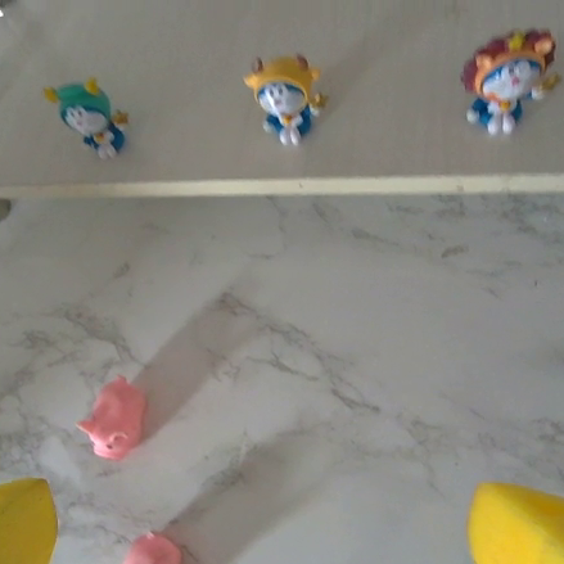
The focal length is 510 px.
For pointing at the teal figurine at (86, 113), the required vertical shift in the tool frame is up.
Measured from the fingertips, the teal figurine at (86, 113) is 26.4cm away.
